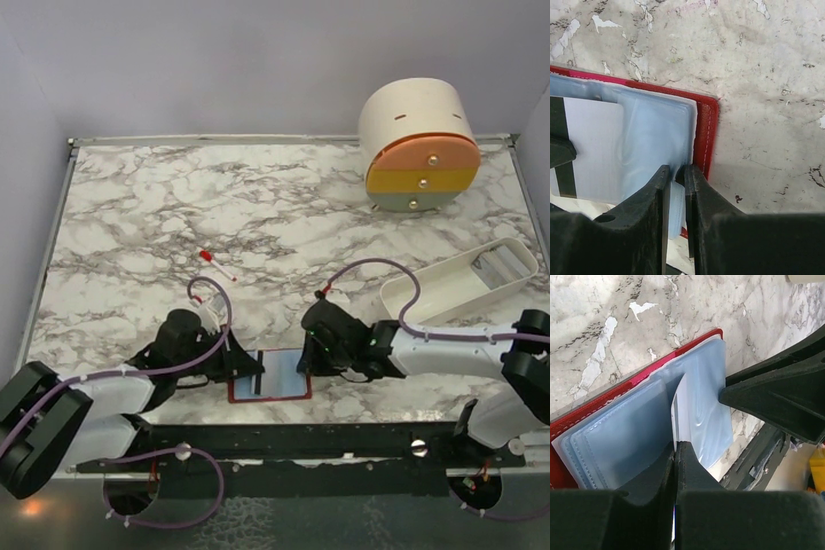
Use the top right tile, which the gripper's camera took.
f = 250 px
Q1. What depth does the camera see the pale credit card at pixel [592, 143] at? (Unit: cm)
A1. 16.5 centimeters

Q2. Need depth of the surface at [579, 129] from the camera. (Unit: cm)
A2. 16.1 centimeters

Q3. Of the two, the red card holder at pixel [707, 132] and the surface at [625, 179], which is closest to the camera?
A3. the red card holder at pixel [707, 132]

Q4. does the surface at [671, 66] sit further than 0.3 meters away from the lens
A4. no

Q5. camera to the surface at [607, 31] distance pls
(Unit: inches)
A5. 5.6 inches

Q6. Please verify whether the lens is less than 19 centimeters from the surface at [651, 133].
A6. yes

